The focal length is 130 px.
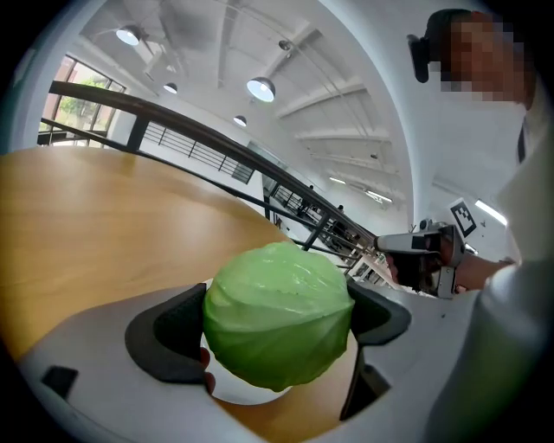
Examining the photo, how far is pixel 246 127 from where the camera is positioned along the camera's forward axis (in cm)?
537.2

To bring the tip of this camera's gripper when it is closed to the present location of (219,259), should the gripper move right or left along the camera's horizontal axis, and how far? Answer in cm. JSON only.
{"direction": "left", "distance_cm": 10.8}

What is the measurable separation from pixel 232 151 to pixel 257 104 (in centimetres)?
639.9

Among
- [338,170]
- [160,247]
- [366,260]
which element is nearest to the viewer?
[160,247]

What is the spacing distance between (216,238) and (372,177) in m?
6.588

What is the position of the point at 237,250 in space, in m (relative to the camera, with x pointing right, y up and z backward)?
(-0.082, -0.062, -0.259)

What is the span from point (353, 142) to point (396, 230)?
14.007ft

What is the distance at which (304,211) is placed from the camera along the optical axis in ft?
19.038

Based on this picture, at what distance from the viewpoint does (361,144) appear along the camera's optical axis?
11.815 ft

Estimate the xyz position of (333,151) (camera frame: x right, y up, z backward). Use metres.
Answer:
(2.620, 3.218, -5.421)

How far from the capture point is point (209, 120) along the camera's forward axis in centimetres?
463.6

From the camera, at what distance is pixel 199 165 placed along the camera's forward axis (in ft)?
17.263

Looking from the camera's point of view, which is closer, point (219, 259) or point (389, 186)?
point (219, 259)

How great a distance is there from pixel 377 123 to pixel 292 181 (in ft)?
12.026

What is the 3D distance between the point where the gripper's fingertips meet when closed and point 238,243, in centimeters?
19.9

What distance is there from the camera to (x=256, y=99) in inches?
173.00

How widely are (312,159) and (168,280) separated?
8.522 m

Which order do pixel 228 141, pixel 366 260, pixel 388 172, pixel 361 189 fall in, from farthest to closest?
pixel 361 189 > pixel 388 172 > pixel 366 260 > pixel 228 141

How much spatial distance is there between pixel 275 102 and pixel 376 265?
6236 mm

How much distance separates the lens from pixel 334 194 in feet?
24.286

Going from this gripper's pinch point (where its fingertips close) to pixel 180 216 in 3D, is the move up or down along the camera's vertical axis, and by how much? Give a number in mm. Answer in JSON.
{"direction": "up", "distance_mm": 61}

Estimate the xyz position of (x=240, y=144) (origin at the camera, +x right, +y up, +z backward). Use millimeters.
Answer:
(-186, 377, -584)

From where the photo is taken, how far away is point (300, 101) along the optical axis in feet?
11.479

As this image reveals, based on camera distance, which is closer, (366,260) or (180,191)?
(180,191)

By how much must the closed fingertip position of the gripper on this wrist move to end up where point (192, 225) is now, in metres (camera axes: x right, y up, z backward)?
(-0.184, 0.043, -0.133)

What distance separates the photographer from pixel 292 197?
6.478m

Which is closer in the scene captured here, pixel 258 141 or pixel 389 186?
pixel 389 186
